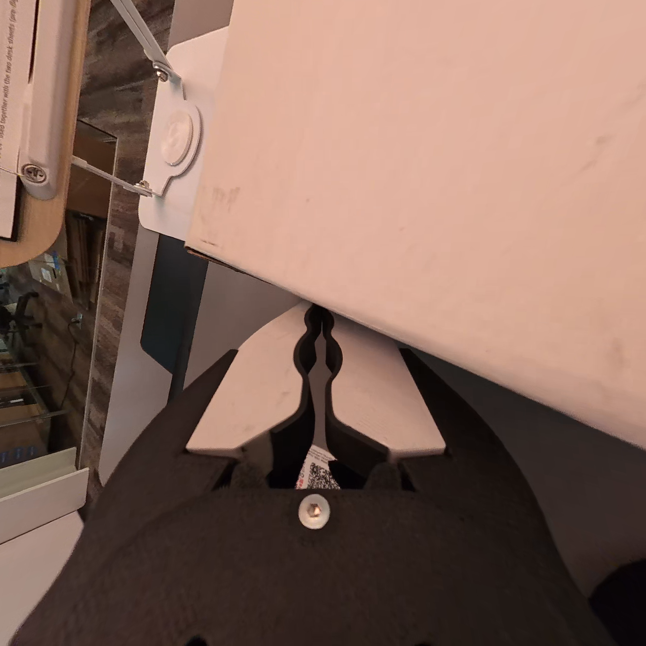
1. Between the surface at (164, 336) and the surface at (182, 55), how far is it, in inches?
Between the surface at (182, 55) and the surface at (164, 336), the distance is 13.6 inches.
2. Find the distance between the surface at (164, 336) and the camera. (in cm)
The camera sees the surface at (164, 336) at a depth of 35.7 centimeters.
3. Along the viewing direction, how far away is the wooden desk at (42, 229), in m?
In this image, the depth of the wooden desk at (42, 229) is roughly 0.205 meters.
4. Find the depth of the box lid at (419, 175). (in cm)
The box lid at (419, 175) has a depth from the camera of 6.5 centimeters.
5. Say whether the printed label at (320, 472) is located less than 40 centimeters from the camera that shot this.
Yes.
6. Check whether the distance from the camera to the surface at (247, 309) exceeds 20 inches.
No.
